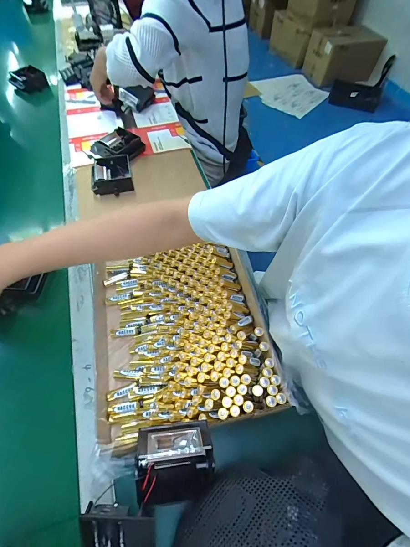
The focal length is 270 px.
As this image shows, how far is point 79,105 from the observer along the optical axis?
859mm

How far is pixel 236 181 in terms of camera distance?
0.363m

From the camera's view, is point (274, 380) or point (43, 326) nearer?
point (274, 380)

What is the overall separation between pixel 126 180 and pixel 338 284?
532 millimetres

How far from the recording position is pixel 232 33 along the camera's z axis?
733 mm

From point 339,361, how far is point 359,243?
0.115 metres

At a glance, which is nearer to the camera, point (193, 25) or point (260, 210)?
point (260, 210)

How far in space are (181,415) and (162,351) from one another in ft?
0.309

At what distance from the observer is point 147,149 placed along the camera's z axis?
741 mm

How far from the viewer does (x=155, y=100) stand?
0.884 meters

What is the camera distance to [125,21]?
3.968 ft

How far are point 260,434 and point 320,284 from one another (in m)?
0.250

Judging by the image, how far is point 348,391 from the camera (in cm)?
26.2

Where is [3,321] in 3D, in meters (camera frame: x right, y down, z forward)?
(-0.361, 0.086, 0.492)

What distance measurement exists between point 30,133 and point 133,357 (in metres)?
0.922

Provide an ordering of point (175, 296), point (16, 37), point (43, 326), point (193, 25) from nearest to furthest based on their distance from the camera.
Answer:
point (175, 296), point (43, 326), point (193, 25), point (16, 37)

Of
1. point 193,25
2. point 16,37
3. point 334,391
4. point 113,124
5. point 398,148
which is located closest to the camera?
point 398,148

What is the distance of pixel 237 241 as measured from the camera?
0.376 meters

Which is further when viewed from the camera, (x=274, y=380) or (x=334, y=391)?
(x=274, y=380)

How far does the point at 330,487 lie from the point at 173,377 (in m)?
0.224

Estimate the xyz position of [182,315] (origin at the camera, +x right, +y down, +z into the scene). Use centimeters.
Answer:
(-3.7, 6.9, 45.4)

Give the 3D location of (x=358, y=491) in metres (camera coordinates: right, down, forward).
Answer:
(0.165, 0.234, 0.295)

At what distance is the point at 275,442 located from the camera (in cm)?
37.5
